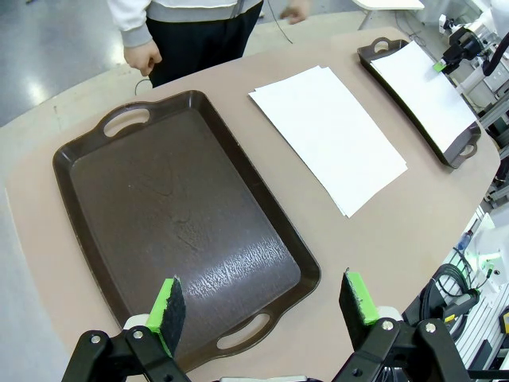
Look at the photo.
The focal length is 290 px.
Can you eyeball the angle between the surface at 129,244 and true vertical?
89 deg
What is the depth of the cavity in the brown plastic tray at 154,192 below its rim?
2.1cm
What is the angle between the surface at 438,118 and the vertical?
89 deg
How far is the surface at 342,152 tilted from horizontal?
0 deg
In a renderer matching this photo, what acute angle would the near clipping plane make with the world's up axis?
65 deg
